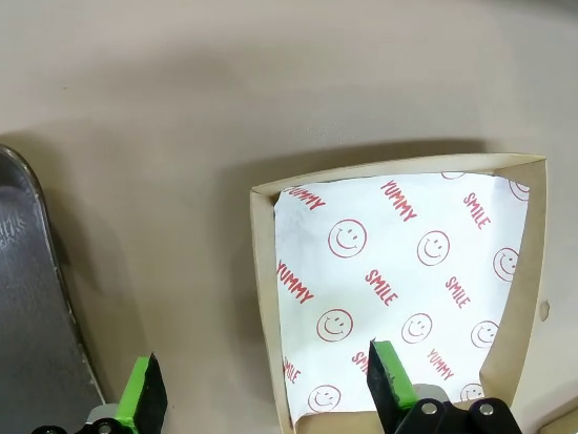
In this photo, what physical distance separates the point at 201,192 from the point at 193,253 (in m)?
0.03

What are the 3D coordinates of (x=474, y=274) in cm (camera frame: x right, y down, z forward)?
(9.9, 3.0, 18.5)

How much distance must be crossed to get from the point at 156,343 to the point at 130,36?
0.15 m

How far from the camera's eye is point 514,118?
0.18 meters

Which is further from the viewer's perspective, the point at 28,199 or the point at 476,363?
the point at 476,363

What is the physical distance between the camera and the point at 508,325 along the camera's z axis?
18.2cm

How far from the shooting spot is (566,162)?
187mm

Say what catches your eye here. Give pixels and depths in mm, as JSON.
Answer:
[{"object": "white paper liner", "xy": [404, 272], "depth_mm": 181}, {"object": "brown cardboard box", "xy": [265, 325], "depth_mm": 158}]

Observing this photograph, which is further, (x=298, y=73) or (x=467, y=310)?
(x=467, y=310)

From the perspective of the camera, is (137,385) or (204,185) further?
(204,185)

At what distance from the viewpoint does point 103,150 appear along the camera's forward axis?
0.15 metres

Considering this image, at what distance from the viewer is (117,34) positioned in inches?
5.59

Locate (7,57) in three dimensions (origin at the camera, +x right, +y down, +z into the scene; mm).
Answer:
(-131, -78, 134)

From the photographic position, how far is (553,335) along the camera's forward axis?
0.705 ft

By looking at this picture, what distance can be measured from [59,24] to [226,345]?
17.5cm

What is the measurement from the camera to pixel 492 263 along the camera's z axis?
0.18 metres

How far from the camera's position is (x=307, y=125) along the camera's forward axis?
0.16 m

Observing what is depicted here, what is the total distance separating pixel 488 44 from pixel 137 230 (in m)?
0.20
